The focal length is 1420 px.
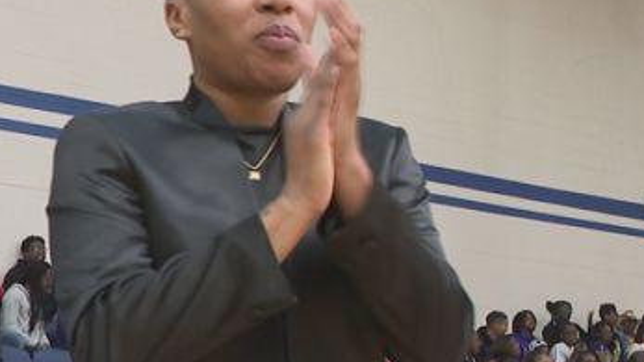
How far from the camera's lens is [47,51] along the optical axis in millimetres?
11212

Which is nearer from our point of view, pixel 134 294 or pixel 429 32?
pixel 134 294

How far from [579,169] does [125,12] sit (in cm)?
526

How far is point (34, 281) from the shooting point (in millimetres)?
10435

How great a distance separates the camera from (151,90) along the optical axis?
1169 cm

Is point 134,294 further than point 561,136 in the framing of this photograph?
No

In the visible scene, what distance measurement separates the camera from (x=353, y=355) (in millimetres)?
1389

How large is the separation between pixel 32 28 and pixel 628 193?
6756 mm

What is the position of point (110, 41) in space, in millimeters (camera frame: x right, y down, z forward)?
(-1729, -1138, 11554)

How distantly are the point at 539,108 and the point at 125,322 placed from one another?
13.2 meters

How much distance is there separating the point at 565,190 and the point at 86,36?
535 centimetres

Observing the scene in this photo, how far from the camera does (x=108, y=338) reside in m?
1.30

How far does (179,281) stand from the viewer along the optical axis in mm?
1293

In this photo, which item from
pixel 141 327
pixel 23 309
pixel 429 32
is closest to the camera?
pixel 141 327

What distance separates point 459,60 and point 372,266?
1249 cm

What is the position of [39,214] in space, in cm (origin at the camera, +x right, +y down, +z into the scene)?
(-222, 26, 1114)

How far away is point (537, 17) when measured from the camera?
47.5 feet

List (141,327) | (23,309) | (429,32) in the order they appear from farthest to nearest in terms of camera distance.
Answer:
(429,32) > (23,309) > (141,327)

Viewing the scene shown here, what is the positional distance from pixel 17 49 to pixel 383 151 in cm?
993

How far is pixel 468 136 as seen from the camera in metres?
13.6

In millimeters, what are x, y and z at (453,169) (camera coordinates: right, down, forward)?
(1249, -106, 13411)

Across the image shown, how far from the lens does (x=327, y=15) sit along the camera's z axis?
1307 mm
